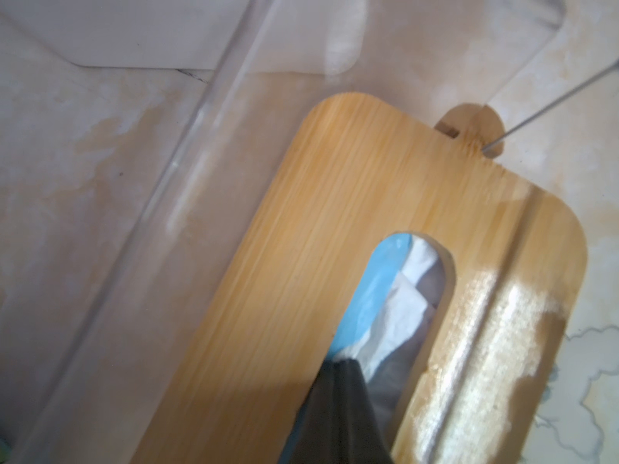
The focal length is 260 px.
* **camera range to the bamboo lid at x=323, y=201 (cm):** 9
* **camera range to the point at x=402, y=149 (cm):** 9
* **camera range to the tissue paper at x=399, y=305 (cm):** 9
